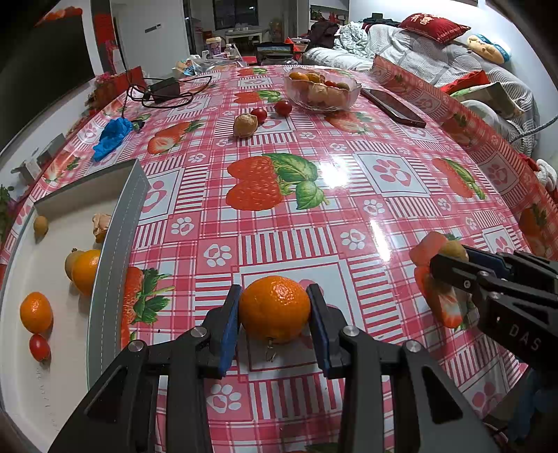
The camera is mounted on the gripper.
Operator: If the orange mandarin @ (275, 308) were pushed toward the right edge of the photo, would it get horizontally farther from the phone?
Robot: No
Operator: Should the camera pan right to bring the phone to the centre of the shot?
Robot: Yes
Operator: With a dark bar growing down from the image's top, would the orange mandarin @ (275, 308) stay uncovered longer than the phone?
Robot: Yes
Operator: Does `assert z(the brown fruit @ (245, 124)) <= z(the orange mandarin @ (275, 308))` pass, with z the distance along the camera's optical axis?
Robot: No
